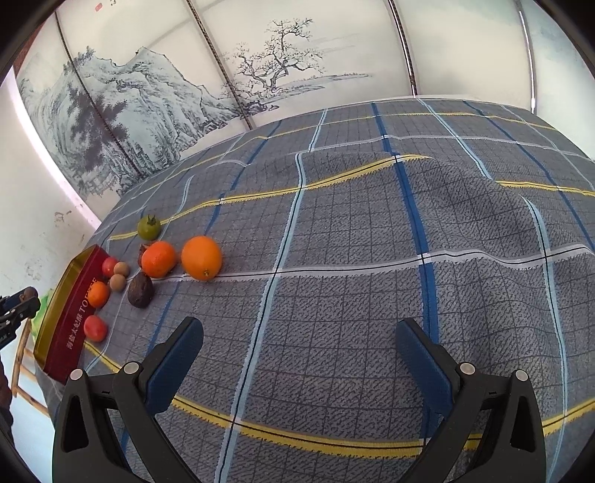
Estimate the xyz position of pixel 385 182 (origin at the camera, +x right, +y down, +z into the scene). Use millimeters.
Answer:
(79, -62, 191)

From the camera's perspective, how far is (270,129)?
44.9 cm

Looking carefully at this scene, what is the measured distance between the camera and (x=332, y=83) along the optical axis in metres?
0.490

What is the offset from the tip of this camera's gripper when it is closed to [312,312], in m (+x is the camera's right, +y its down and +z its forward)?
(0.008, 0.002, 0.012)

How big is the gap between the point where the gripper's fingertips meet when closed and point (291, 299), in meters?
0.023

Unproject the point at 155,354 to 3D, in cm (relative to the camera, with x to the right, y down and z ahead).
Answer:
(-5.4, 3.9, 6.8)

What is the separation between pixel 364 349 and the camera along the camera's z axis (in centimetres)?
11.4

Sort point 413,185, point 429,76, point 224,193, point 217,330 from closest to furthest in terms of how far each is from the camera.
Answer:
1. point 217,330
2. point 413,185
3. point 224,193
4. point 429,76

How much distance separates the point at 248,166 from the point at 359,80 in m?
0.433

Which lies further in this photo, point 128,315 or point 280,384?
point 128,315

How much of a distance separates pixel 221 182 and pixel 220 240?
0.444ft

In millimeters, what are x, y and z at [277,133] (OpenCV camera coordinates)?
(-41, -234, 408)

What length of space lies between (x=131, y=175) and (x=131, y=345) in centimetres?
86.0

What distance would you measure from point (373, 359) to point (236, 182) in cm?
27.2

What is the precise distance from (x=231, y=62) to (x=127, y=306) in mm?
651

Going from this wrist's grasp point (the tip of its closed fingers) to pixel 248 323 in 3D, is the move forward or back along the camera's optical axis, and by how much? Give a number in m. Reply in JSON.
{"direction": "forward", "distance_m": 0.020}

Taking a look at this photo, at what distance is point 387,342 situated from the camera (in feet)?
0.366

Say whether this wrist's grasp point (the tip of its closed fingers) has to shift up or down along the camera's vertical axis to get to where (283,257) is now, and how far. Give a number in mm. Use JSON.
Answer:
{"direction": "up", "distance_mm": 32}

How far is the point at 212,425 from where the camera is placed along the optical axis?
0.104 meters

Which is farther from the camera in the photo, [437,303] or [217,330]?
[217,330]

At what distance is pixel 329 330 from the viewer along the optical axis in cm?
12.9

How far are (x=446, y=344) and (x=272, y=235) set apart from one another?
6.33 inches

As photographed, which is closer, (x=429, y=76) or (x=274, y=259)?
(x=274, y=259)

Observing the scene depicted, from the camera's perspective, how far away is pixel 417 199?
0.169m

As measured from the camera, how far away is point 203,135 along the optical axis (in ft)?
2.088

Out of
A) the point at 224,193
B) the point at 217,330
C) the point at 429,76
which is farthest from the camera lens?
the point at 429,76

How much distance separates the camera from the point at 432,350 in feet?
0.235
